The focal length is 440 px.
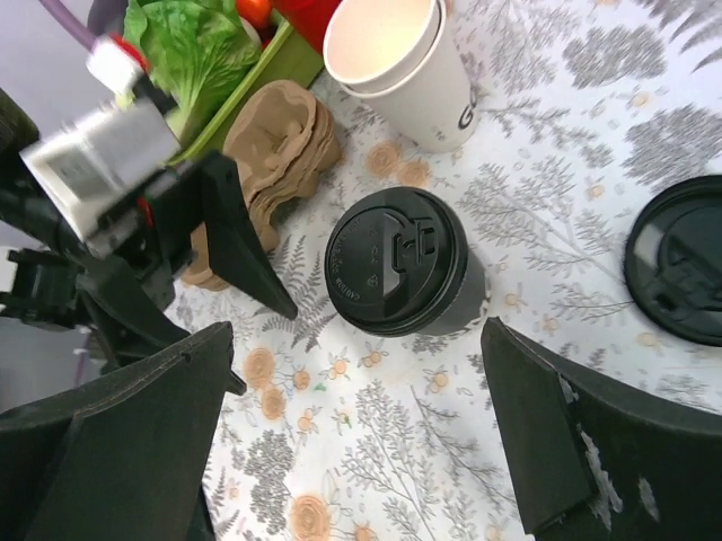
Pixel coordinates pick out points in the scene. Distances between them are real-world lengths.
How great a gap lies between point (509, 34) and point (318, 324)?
0.309 m

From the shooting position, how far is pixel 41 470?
2.40 inches

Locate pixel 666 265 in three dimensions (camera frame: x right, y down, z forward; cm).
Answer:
(17.4, -0.6, 25.0)

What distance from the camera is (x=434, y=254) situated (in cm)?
23.4

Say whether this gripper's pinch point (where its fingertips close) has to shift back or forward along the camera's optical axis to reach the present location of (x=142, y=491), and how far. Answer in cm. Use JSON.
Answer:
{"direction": "back", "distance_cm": 6.0}

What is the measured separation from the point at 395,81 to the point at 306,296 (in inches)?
8.62

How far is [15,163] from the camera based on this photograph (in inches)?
8.89

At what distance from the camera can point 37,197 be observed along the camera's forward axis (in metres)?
0.235

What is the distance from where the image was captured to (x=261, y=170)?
0.432 meters

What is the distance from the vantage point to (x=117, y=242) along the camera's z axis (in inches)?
8.91

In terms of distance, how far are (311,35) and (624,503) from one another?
386mm

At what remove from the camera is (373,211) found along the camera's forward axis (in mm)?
262

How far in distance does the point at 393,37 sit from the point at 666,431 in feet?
0.986

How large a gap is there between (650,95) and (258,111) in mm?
337

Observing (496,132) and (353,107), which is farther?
(353,107)

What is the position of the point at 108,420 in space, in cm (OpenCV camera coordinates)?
(-4.4, 2.6, 7.7)

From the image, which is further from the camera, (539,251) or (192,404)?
(539,251)

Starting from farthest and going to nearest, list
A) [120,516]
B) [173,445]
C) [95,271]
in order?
[95,271], [173,445], [120,516]

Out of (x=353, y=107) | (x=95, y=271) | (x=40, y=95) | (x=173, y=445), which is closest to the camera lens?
(x=173, y=445)

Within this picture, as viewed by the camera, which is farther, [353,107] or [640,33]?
[353,107]

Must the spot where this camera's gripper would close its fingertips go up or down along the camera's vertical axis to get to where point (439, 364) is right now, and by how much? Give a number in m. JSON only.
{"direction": "down", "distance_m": 0.049}

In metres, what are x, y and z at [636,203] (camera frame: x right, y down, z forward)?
(0.185, -0.048, 0.295)

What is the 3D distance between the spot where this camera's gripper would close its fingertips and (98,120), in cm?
13.8

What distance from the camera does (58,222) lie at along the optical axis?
235 millimetres

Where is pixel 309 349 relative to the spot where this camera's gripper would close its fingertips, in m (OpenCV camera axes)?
(-0.047, 0.050, 0.262)

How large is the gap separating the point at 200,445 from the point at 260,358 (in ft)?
1.083

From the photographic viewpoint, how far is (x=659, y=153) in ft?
0.969
